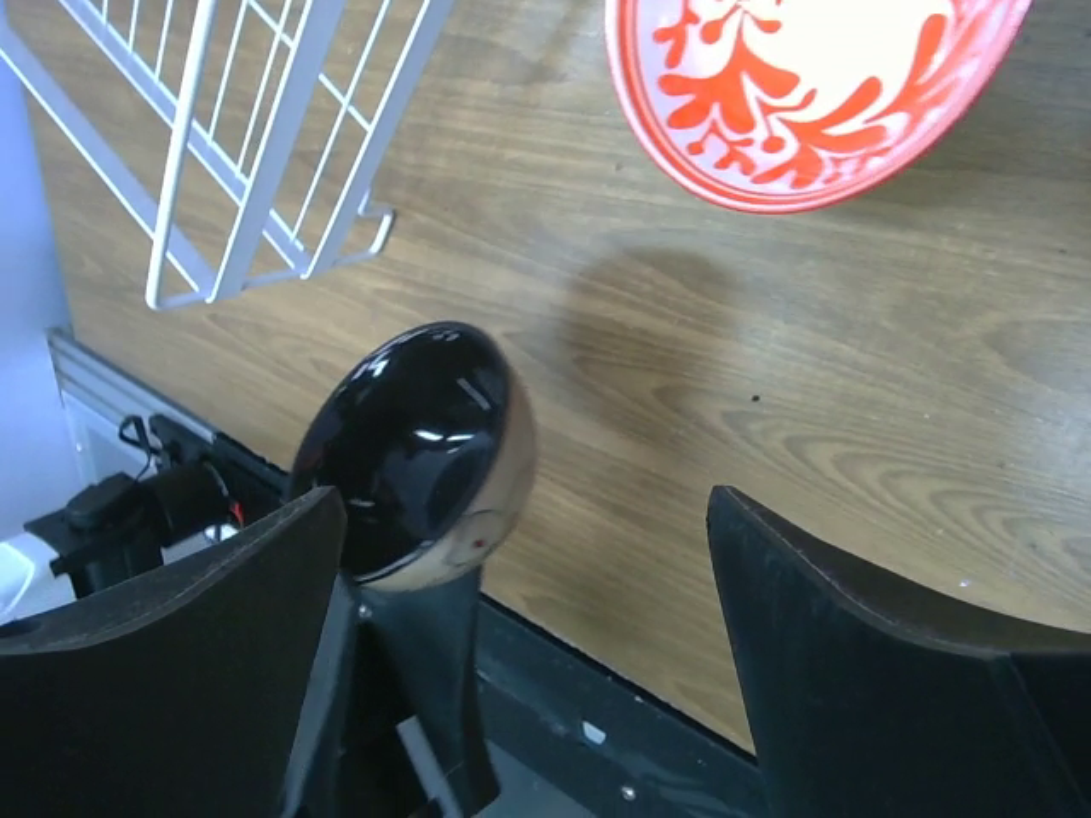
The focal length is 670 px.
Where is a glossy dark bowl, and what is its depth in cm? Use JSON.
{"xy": [421, 438], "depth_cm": 28.9}
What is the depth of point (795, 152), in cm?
21.4
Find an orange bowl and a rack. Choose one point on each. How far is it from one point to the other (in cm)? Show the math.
Orange bowl: pixel (774, 106), depth: about 22.3 cm
Rack: pixel (300, 29), depth: about 22.6 cm
Offset in the image plane: about 16.3 cm
Depth offset = 22.6 - 22.3 = 0.3 cm
Total distance = sqrt(offset in the image plane^2 + depth offset^2) = sqrt(16.3^2 + 0.3^2) = 16.3 cm
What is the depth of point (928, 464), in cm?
26.7
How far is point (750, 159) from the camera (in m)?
0.217
